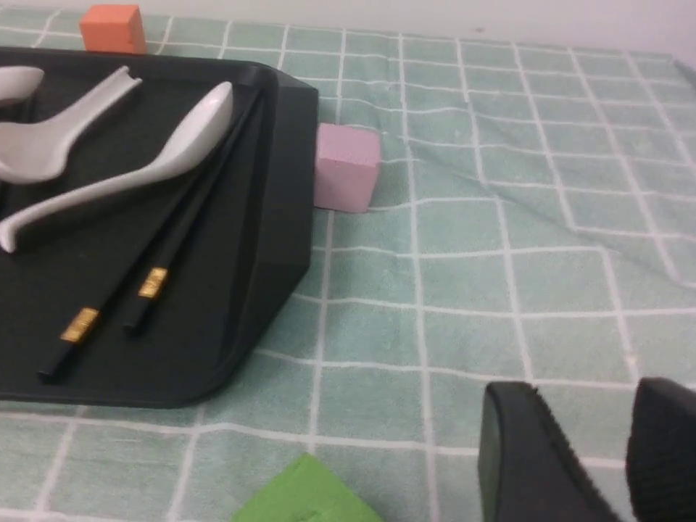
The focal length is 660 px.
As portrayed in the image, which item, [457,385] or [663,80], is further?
[663,80]

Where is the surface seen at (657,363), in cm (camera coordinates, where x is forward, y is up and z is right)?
(27.1, -4.1, 12.3)

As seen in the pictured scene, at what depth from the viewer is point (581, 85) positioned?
0.458 m

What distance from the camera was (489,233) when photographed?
31.9 cm

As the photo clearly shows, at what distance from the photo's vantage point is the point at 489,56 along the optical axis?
48.0 centimetres

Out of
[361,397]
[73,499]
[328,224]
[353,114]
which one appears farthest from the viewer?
[353,114]

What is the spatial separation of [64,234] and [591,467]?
234mm

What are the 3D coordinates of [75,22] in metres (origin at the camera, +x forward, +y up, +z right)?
(0.470, 0.174, -0.198)

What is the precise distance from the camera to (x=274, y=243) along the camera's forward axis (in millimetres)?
267

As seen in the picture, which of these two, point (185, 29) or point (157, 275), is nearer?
point (157, 275)

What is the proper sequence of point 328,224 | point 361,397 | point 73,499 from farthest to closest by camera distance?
point 328,224, point 361,397, point 73,499

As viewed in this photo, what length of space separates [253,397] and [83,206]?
135 mm

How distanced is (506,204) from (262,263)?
141 millimetres

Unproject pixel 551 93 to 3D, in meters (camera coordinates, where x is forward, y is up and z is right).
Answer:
(0.445, 0.110, 0.133)

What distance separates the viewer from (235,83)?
408 mm

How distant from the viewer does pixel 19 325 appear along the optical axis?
9.73 inches

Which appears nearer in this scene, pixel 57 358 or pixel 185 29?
pixel 57 358

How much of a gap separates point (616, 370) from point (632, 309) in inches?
1.40

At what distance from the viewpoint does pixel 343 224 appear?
32.2cm

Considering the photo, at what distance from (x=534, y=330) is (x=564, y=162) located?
143mm

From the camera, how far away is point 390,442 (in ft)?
0.761

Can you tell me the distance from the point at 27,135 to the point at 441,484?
0.841 feet

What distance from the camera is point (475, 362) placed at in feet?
0.868
